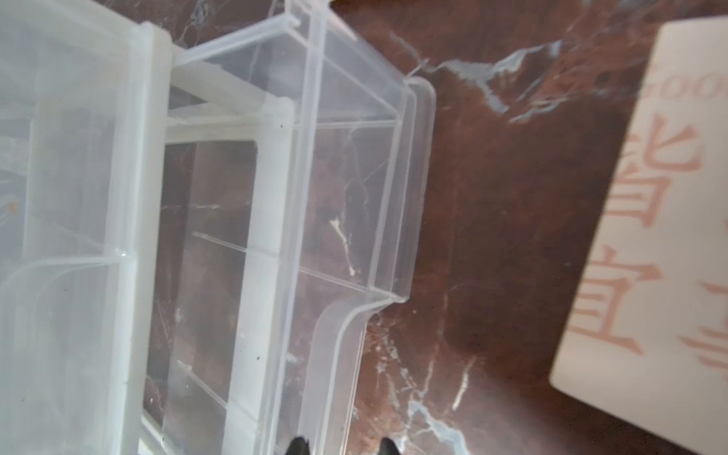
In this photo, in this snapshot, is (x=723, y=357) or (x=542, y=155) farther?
(x=542, y=155)

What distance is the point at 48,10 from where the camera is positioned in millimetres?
101

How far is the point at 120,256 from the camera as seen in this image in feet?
0.381

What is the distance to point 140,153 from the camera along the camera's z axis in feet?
0.385

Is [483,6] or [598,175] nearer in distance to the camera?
[598,175]

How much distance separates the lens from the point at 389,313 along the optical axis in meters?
0.138

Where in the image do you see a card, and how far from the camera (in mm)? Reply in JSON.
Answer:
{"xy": [705, 240], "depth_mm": 91}

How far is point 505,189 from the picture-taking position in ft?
0.389

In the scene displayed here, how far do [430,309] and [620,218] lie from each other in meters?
0.063

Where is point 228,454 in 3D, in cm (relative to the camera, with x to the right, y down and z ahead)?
(-7.8, 12.2, 18.1)

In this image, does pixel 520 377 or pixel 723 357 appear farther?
pixel 520 377

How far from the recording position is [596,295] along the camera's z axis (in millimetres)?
101

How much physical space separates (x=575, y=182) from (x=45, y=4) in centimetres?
16.6

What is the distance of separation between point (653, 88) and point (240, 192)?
0.575ft

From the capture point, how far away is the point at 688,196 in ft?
0.308

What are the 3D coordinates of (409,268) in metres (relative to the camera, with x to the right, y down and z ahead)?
(0.017, 0.016, 0.135)

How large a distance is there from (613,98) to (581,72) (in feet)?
0.039

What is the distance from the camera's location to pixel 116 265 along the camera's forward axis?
0.116 m
